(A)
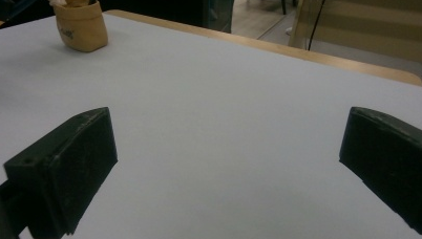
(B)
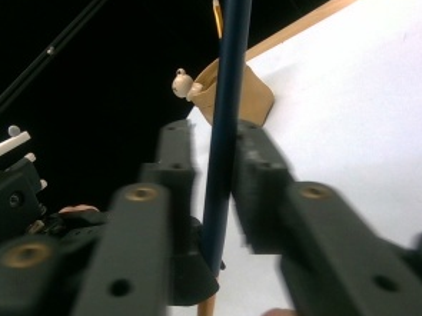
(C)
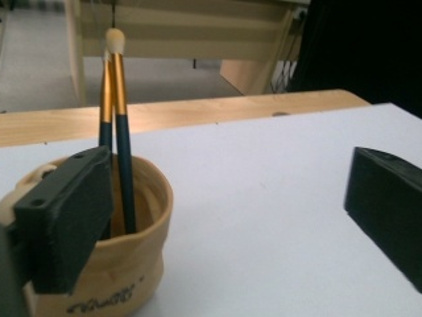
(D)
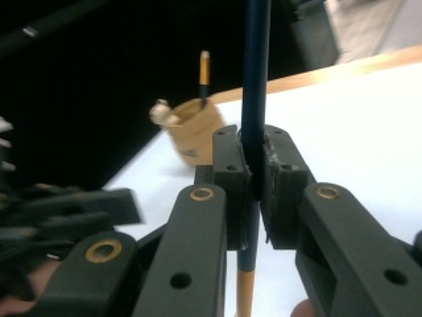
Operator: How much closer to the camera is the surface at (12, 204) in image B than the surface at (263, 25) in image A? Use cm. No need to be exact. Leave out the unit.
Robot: 258
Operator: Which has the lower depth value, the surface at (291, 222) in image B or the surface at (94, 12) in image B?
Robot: surface at (291, 222) in image B
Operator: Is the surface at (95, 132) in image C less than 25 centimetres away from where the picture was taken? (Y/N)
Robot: N
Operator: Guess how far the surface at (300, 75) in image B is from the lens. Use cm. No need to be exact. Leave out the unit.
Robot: 37
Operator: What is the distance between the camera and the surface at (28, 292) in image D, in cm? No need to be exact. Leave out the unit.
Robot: 16
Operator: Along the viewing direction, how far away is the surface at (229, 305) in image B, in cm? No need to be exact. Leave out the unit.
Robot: 23
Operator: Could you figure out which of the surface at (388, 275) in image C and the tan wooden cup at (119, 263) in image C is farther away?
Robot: surface at (388, 275) in image C
